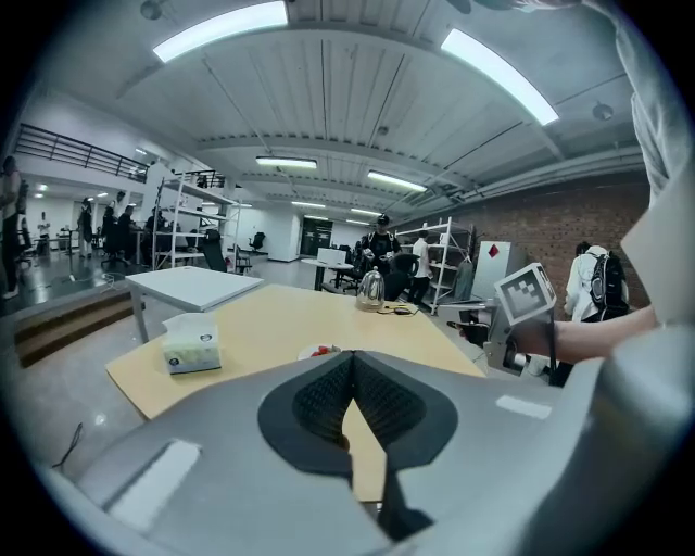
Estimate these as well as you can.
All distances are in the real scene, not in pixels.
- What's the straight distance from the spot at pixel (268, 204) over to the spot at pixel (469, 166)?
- About 5323 millimeters.
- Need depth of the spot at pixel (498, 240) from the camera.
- About 2217 millimeters.
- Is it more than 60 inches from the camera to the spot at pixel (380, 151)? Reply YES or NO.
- YES.
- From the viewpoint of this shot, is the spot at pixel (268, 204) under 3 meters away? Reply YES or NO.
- NO.
